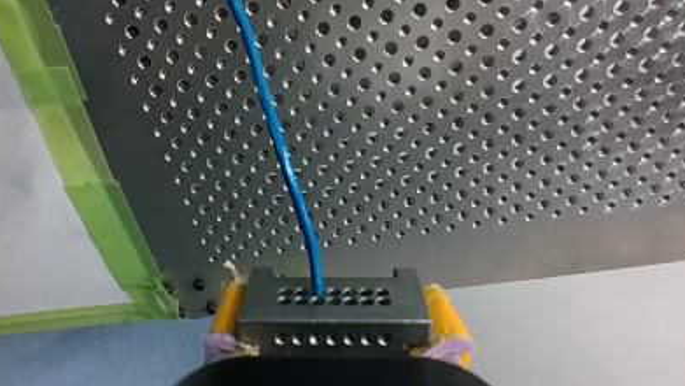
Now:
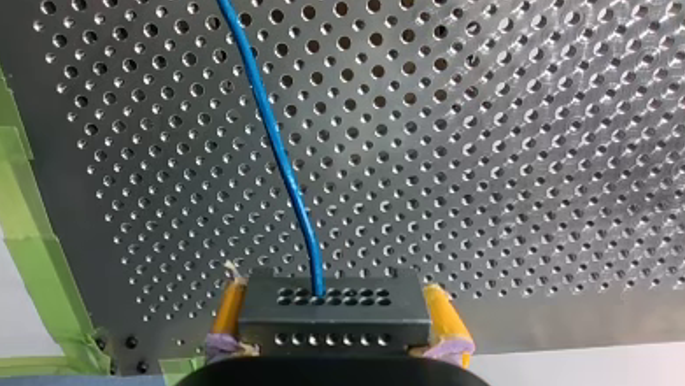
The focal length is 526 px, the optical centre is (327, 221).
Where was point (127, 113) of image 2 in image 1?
[180, 41]
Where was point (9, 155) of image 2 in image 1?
[62, 97]
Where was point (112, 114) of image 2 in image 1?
[166, 44]
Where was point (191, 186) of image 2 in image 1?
[250, 117]
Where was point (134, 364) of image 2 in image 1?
[202, 306]
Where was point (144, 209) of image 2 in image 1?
[204, 146]
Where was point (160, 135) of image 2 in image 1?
[216, 64]
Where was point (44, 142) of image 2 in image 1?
[97, 81]
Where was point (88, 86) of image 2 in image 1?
[138, 14]
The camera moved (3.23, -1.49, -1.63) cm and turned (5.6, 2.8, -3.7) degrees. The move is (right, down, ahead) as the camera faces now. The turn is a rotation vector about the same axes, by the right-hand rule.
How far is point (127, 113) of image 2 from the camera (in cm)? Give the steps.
Same point in image 1: (180, 41)
Lens distortion: small
Without the rotation = (180, 41) rotated by (-5.6, -2.8, 3.7) degrees = (167, 85)
Shift in x = 167 - 127 = 40 px
Pixels from centre = 167 - 327 = -160 px
Depth = (focal length · move right - pixels from centre · move ahead) / shift = (526 · 3.23 - (-160) · (-1.63)) / 40 = (1698.98 - 260.8) / 40 = 1438.18 / 40 = 36.0 cm
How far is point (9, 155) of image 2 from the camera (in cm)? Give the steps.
Same point in image 1: (62, 97)
Lens distortion: small
Without the rotation = (62, 97) rotated by (-5.6, -2.8, 3.7) degrees = (42, 130)
Shift in x = 42 - 9 = 33 px
Pixels from centre = 42 - 327 = -285 px
Depth = (focal length · move right - pixels from centre · move ahead) / shift = (526 · 3.23 - (-285) · (-1.63)) / 33 = (1698.98 - 464.55) / 33 = 1234.43 / 33 = 37.4 cm
